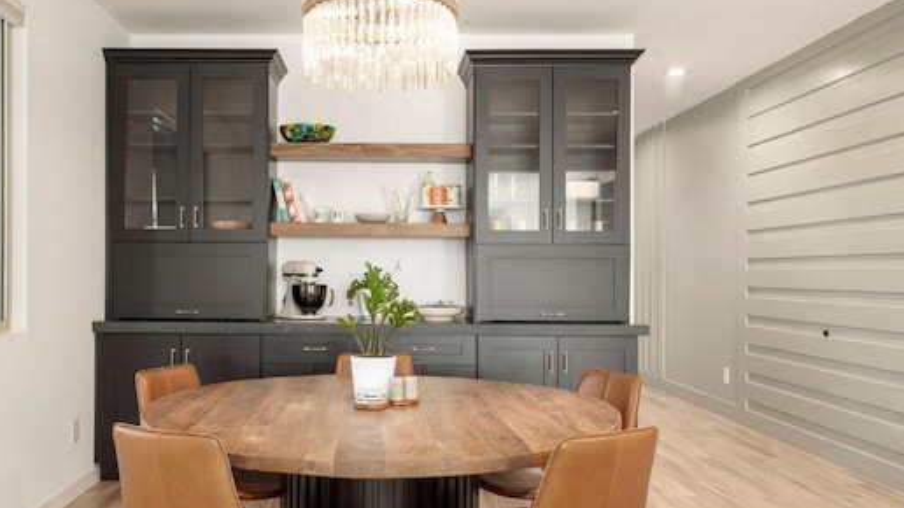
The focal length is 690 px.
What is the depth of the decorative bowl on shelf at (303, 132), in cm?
404.7
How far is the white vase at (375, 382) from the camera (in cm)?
213.5
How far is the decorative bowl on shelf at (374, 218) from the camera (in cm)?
410.2
